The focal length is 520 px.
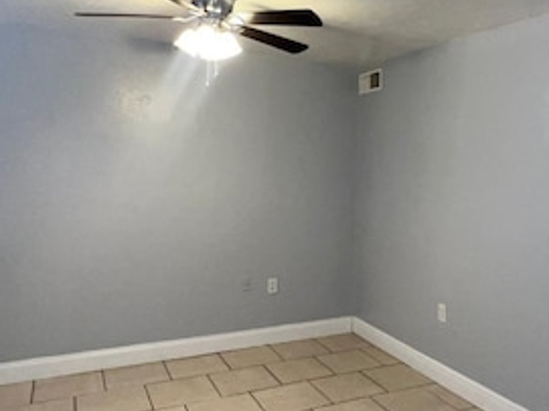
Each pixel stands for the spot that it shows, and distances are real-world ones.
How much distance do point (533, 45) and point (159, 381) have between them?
3.25 meters

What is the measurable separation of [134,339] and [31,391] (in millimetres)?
677

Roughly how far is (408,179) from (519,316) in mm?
1343

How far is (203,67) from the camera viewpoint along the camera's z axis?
4.04m

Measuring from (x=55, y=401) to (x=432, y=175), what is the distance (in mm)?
2807

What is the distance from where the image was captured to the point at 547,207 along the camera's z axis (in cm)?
268

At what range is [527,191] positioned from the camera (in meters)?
2.80

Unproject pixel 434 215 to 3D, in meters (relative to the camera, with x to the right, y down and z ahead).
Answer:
(1.18, 0.06, 3.61)

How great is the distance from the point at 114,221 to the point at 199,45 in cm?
185

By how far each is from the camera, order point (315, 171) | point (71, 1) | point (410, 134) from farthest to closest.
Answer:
point (315, 171) > point (410, 134) > point (71, 1)

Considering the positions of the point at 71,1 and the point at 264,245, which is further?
the point at 264,245

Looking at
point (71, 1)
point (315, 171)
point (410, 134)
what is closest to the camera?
point (71, 1)

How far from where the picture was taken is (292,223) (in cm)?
449

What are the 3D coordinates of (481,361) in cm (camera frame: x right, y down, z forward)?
(133, 96, 323)

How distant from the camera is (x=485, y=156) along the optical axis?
122 inches

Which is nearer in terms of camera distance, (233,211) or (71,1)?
(71,1)

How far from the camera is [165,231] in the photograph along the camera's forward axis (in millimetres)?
4153

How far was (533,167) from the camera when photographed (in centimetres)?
275

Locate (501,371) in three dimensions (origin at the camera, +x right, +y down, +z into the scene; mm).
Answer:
(1391, 984, 3077)

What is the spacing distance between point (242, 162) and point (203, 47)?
1.77 meters

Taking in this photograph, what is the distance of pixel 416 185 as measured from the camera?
379cm

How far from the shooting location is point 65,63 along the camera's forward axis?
12.5 ft
